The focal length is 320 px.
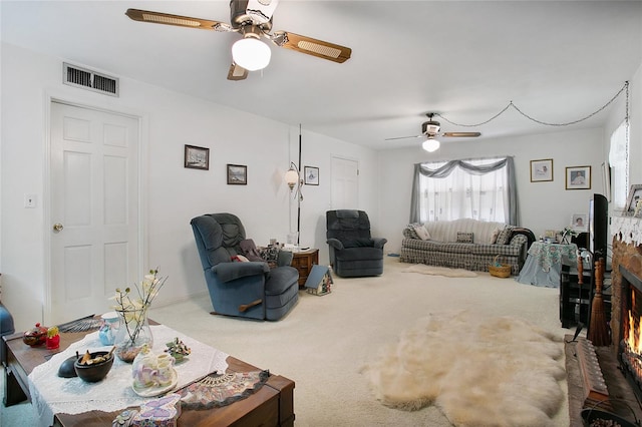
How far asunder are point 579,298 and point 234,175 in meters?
3.97

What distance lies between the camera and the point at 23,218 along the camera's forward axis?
2623 millimetres

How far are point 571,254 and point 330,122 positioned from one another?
3.91 metres

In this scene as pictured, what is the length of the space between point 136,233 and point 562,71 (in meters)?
4.55

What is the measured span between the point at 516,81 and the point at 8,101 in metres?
4.59

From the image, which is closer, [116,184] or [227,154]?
[116,184]

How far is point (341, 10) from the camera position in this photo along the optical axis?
2.08 m

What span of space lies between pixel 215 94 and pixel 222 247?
1.81 m

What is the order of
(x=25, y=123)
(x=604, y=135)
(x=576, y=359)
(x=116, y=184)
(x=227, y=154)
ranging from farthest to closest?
1. (x=604, y=135)
2. (x=227, y=154)
3. (x=116, y=184)
4. (x=25, y=123)
5. (x=576, y=359)

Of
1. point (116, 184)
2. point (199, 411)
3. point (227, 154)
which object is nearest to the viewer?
point (199, 411)

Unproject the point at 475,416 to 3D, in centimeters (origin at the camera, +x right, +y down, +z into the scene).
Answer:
(81, 106, 166)

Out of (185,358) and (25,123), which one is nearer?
(185,358)

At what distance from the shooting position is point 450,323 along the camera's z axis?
3012mm

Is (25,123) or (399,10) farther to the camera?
(25,123)

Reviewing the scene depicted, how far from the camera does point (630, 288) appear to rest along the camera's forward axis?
1870 mm

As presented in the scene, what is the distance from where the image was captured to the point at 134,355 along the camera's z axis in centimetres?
154

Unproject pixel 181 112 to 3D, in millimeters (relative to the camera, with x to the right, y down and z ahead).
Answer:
(-1633, -1177, 3695)

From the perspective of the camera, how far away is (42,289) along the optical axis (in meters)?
2.71

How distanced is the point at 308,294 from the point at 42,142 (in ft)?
10.1

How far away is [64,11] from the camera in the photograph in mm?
2143

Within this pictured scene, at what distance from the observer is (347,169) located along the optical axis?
6.52m

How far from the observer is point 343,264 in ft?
16.4

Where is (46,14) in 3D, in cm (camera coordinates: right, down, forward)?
(-189, -137, 218)
